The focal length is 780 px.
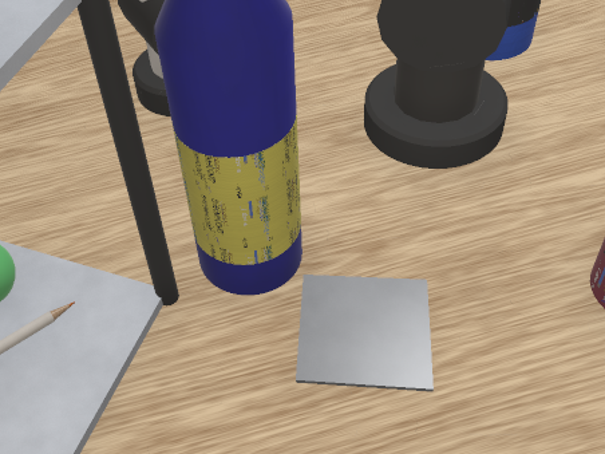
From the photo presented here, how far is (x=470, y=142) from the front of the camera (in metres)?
0.700

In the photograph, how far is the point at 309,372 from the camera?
0.582 m

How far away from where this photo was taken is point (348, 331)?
1.987ft

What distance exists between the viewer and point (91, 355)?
1.923 feet

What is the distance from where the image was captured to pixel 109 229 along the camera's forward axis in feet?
2.244

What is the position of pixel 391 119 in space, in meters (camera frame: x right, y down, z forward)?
(0.079, -0.097, 0.716)

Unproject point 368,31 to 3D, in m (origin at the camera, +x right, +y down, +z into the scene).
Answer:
(0.072, -0.215, 0.866)

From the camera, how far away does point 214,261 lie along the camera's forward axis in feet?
2.009

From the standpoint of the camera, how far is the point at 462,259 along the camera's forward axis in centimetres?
65.4

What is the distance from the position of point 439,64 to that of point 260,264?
218 millimetres

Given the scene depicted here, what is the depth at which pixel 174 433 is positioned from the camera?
55.5cm

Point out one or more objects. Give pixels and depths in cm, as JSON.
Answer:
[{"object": "pen", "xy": [4, 344], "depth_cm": 58.3}, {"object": "bottle", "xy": [232, 102], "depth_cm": 48.2}]
